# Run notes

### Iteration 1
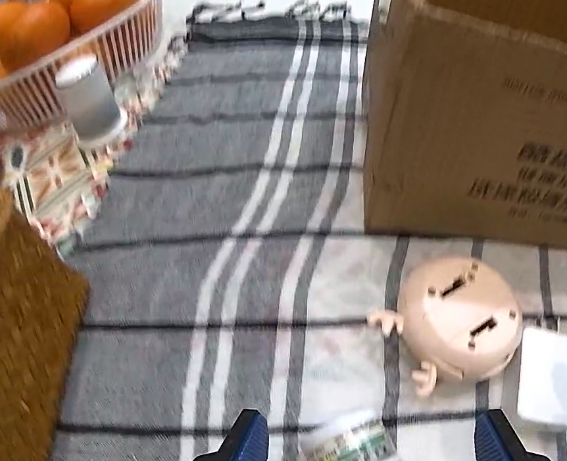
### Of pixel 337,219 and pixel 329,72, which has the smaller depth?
Pixel 337,219.

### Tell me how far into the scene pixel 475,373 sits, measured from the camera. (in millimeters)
171 millimeters.

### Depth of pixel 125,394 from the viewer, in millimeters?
205 millimeters.

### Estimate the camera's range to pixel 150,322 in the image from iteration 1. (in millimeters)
229 millimeters.


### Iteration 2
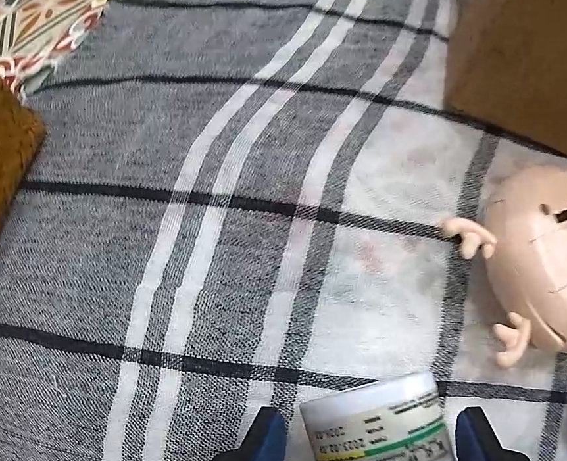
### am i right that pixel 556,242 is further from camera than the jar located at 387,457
Yes.

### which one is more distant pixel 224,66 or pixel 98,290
Pixel 224,66.

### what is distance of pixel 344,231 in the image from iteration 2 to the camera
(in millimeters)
146 millimeters.

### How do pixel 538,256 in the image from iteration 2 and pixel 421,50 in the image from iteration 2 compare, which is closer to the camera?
Pixel 538,256 in the image from iteration 2.

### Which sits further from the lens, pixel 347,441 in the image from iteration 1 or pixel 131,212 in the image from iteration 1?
Pixel 131,212 in the image from iteration 1.

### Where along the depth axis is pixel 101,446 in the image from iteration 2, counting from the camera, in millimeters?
119 millimeters.

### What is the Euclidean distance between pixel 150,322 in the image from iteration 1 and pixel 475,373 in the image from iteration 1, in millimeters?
183 millimeters.

